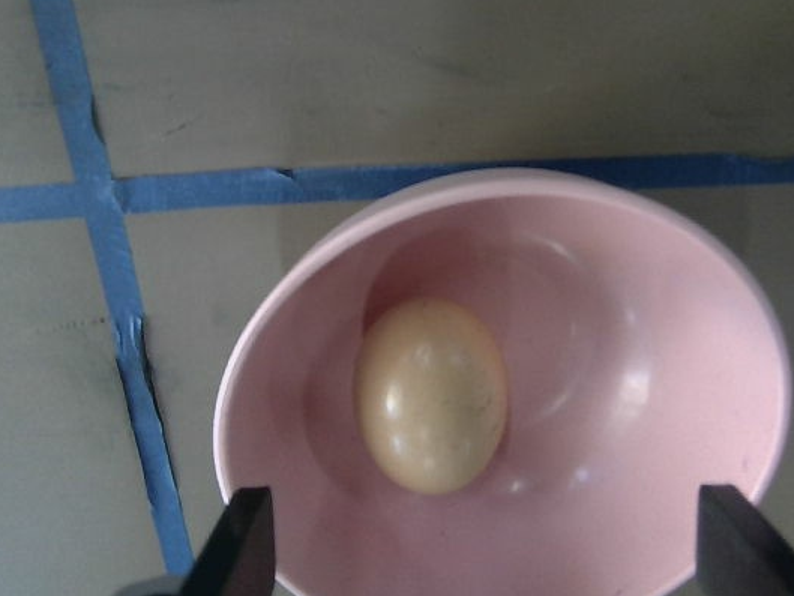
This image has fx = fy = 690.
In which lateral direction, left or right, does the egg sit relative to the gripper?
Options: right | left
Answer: left
